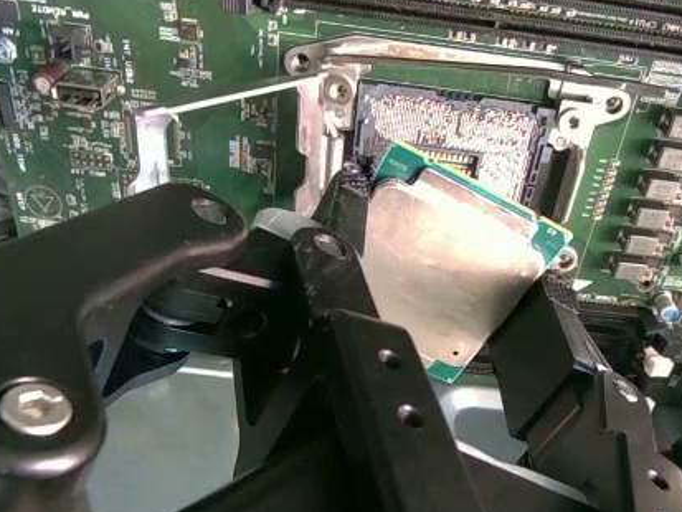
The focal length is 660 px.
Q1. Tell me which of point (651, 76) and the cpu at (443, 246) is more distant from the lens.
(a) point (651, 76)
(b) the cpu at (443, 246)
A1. a

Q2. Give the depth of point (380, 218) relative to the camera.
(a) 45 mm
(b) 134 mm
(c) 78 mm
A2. b

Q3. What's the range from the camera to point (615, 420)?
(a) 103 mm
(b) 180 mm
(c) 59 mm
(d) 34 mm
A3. a

